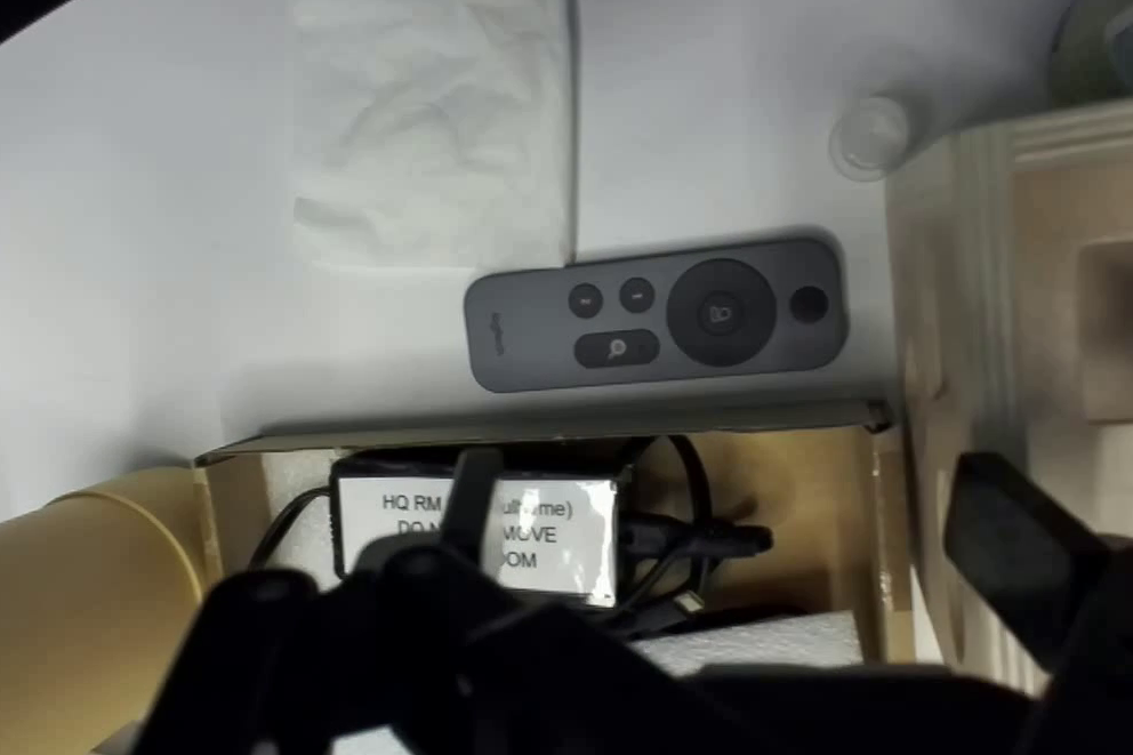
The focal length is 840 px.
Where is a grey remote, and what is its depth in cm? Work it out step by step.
Pixel: (656, 314)
Edge pixels: (467, 338), (843, 298)
Size in the image = sqrt((843 - 467)^2 + (338 - 298)^2) = 378 px
Real size: about 14.1 cm
Distance from the camera = focal length * real size / size in the image = 840 * 14.1 / 378 = 31.3 cm
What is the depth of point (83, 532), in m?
0.31
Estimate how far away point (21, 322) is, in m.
0.40
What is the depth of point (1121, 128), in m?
0.15
